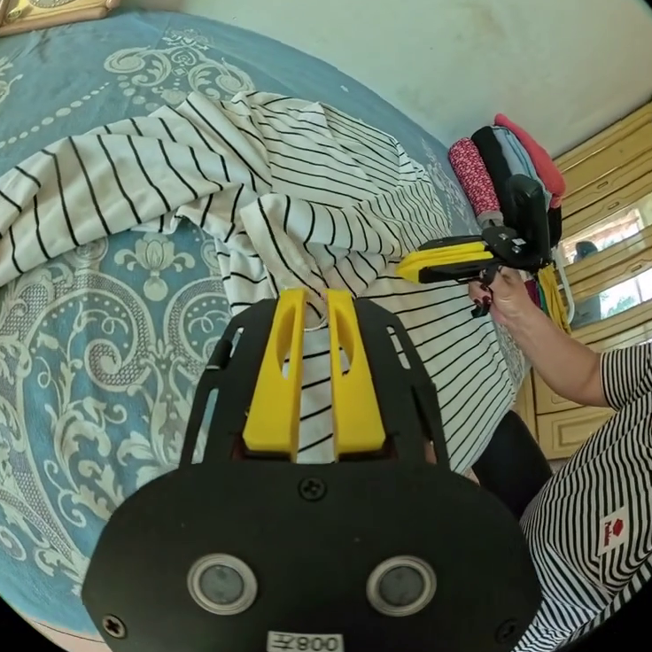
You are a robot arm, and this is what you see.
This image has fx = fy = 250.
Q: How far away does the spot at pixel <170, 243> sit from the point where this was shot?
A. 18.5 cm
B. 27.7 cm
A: A. 18.5 cm
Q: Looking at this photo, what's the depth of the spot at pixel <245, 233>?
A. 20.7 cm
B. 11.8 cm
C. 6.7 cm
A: A. 20.7 cm
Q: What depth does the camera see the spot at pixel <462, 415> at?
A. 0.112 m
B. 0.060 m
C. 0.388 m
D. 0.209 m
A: C. 0.388 m
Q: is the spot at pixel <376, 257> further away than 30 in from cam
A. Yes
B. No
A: B. No
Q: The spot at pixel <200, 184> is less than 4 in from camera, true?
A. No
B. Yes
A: A. No
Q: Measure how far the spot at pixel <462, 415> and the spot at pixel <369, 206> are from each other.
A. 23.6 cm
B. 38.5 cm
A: B. 38.5 cm
